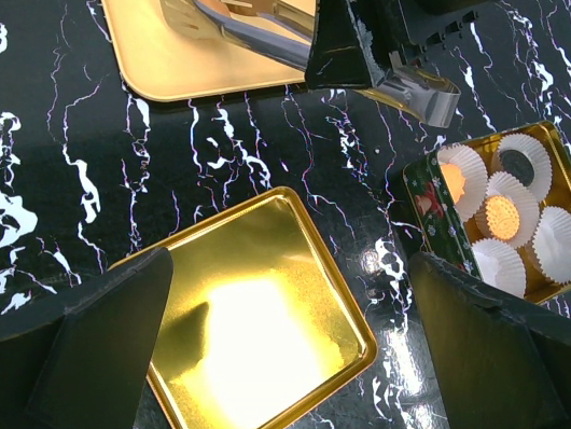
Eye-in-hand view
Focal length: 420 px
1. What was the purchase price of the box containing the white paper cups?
The photo cannot show that.
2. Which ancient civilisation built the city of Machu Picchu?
The Inca civilisation
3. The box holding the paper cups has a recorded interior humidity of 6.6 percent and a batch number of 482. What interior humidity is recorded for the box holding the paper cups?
6.6 percent
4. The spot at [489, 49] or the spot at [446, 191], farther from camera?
spot at [489, 49]
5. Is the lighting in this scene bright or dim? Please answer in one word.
Bright
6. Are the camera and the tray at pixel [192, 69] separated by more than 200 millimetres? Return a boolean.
True
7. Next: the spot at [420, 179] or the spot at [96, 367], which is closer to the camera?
spot at [96, 367]
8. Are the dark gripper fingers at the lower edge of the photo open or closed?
The gripper fingers are open.
